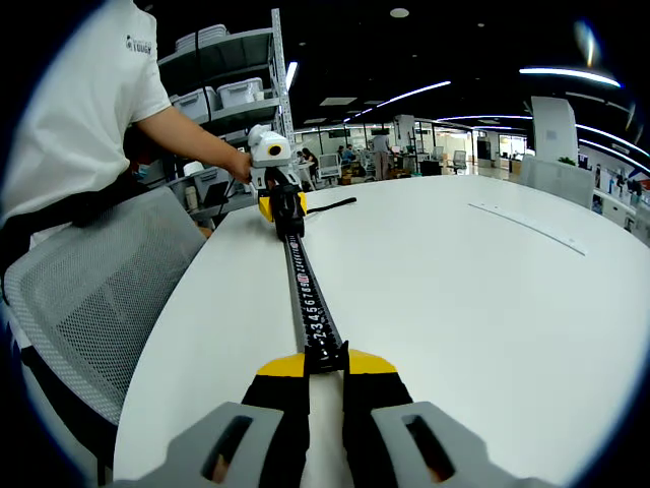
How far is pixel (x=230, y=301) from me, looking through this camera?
0.204 metres

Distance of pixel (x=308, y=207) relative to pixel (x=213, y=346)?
0.422 metres

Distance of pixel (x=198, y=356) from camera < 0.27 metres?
yes

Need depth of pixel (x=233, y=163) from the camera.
0.408 metres

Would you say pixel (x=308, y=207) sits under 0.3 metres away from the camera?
no

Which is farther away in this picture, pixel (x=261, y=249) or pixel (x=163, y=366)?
pixel (x=261, y=249)

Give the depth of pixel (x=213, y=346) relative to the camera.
0.147 metres

